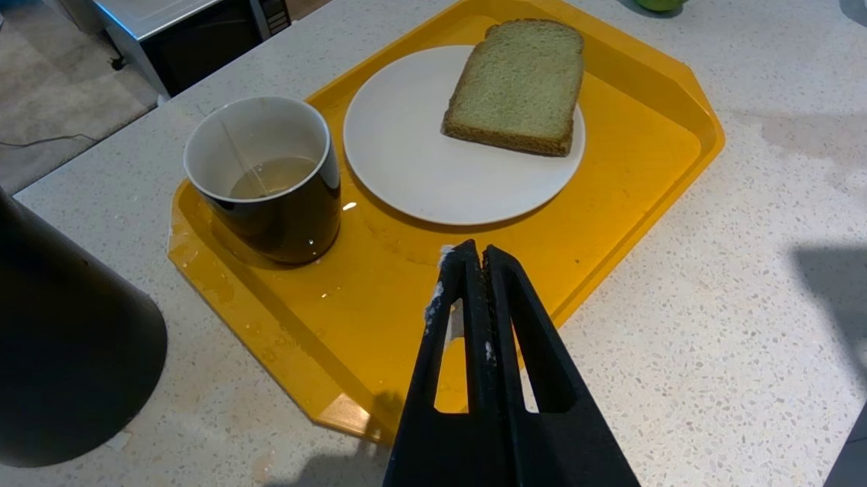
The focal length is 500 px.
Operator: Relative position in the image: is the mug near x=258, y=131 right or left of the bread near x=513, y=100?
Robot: left
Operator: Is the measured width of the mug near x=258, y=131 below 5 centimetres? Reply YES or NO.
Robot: NO
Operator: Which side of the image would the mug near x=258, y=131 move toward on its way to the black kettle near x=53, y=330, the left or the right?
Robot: left
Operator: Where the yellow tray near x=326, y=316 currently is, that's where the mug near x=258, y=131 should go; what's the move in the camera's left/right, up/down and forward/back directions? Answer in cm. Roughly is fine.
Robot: right 4 centimetres; down 13 centimetres; forward 2 centimetres
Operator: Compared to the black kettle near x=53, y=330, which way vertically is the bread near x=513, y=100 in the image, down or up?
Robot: up
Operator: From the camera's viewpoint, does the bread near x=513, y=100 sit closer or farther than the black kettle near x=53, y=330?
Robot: farther
